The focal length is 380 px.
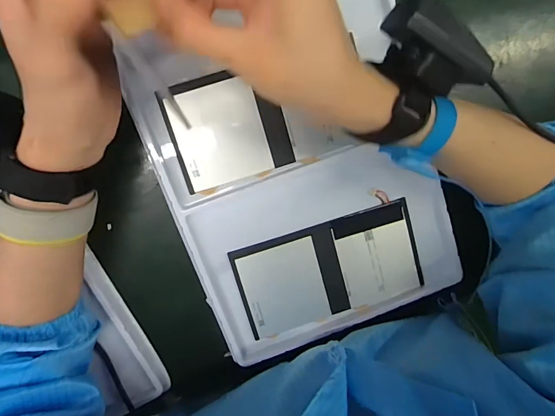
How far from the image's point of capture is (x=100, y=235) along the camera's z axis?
349 millimetres

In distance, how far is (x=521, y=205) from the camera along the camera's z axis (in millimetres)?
311

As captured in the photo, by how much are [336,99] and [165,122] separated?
16.1 cm

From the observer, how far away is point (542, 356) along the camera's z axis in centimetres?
25.0

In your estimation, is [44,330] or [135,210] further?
[135,210]

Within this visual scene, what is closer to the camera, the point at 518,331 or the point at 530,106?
the point at 518,331

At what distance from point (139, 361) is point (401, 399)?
0.791 feet

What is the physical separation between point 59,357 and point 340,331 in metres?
0.240

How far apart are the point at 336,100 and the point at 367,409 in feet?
0.655

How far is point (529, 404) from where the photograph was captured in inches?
8.80

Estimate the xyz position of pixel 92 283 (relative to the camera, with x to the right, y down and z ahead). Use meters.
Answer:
(-0.168, 0.068, 0.346)

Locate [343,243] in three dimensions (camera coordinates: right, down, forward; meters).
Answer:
(0.063, 0.034, 0.365)

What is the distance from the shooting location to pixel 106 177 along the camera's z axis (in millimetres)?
341

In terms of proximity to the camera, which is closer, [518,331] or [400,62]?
[400,62]

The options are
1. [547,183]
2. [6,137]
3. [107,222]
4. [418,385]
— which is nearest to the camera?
[6,137]

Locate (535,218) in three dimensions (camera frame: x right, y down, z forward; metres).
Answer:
(0.204, 0.009, 0.302)

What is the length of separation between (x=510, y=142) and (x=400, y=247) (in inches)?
5.29

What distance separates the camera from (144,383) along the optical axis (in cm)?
37.0

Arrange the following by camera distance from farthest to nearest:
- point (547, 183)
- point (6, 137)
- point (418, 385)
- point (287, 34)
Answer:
1. point (547, 183)
2. point (418, 385)
3. point (6, 137)
4. point (287, 34)

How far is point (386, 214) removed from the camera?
36.5 centimetres

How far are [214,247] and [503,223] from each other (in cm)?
25.3

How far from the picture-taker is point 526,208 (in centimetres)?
30.8

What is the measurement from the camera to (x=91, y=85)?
0.213 meters
